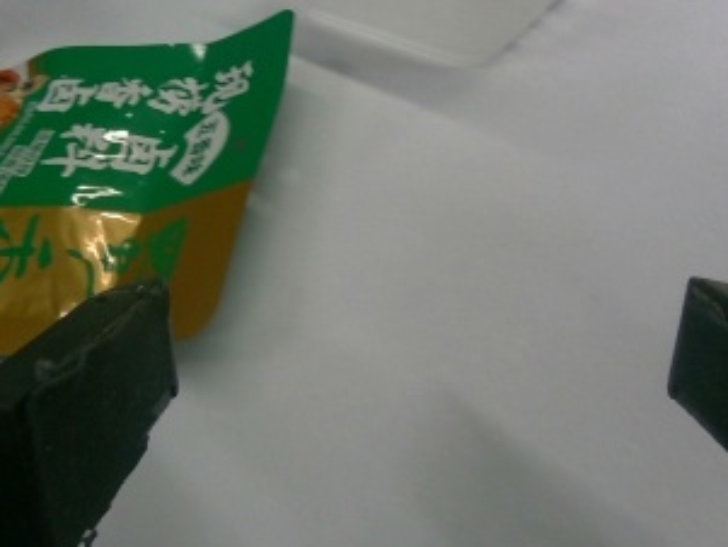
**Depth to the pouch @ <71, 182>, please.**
About 20.5 centimeters

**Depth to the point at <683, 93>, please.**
About 22.2 centimeters

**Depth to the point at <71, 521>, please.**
About 6.3 centimeters

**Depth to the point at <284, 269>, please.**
About 18.9 centimeters

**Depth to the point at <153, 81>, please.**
About 23.9 centimeters

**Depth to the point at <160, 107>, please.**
About 22.8 centimeters

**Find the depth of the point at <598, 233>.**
About 18.3 centimeters

